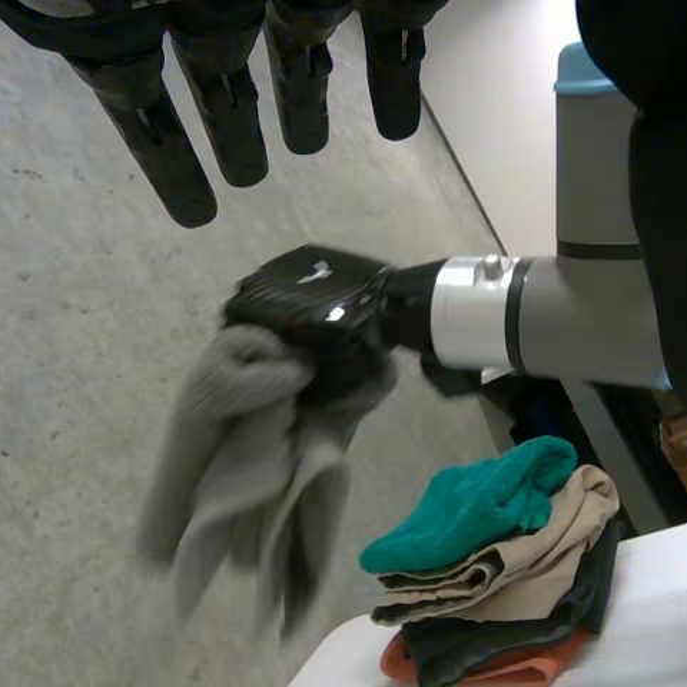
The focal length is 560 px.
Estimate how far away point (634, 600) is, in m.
0.563
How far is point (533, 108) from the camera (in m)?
2.285
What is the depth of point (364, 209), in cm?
166.8
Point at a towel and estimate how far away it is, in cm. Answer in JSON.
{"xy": [485, 501], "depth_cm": 51.7}
